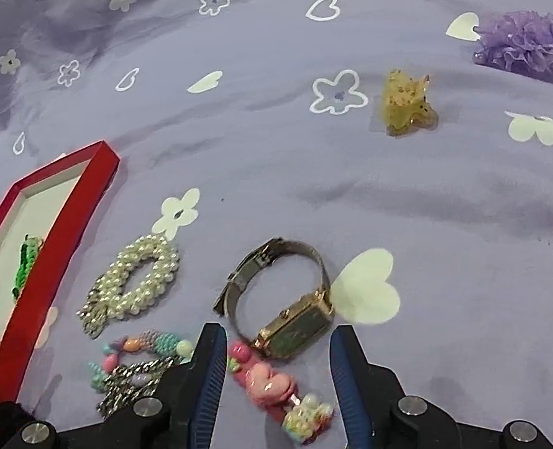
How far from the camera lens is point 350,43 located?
30.3 cm

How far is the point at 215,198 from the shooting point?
0.841ft

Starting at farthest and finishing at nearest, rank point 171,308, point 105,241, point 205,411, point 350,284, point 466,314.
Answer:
point 105,241
point 171,308
point 350,284
point 466,314
point 205,411

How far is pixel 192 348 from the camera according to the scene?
18.9cm

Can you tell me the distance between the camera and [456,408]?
4.91 inches

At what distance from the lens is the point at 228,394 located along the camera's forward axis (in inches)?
6.66

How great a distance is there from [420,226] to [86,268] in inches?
9.65

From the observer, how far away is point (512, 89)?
20.2cm

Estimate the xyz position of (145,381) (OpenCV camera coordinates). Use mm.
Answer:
(-71, 85, 187)

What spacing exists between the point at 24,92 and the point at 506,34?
2.095 ft

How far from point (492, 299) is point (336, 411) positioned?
0.083 metres

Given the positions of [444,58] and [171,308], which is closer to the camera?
[171,308]

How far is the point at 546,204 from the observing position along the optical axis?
15.3 cm

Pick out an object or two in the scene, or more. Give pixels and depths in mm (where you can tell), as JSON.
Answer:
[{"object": "pearl scrunchie", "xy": [134, 281], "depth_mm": 245}, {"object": "pink charm clip", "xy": [273, 389], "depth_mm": 152}, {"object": "wristwatch", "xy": [284, 301]}]

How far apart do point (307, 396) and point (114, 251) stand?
192mm

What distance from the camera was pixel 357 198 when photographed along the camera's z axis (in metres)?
0.208

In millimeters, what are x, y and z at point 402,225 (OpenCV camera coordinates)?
(64, 0, 187)

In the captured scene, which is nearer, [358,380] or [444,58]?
[358,380]
